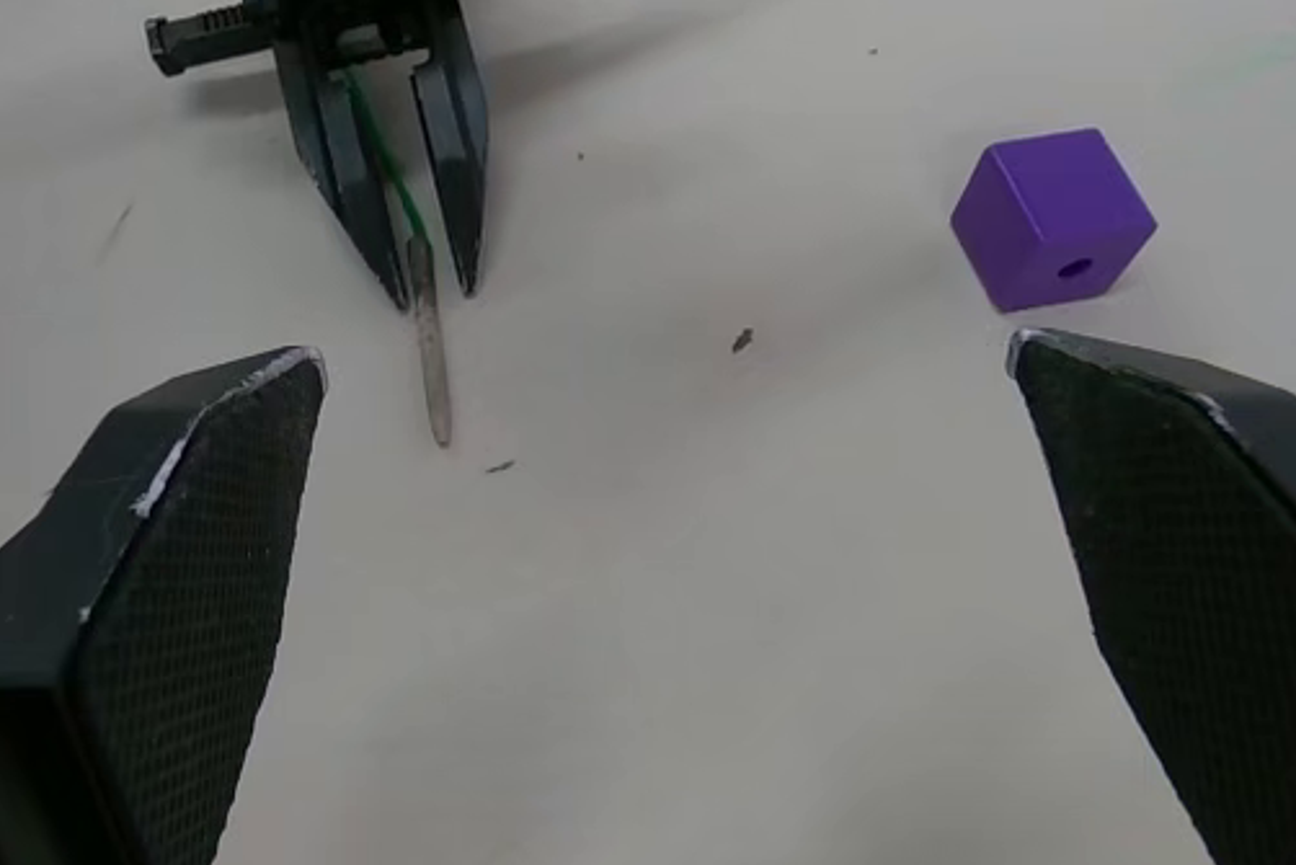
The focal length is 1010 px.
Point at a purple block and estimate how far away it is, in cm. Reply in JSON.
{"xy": [1049, 218], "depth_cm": 21.5}
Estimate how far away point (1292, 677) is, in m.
0.064
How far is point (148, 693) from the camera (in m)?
0.063
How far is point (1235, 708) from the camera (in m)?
0.070
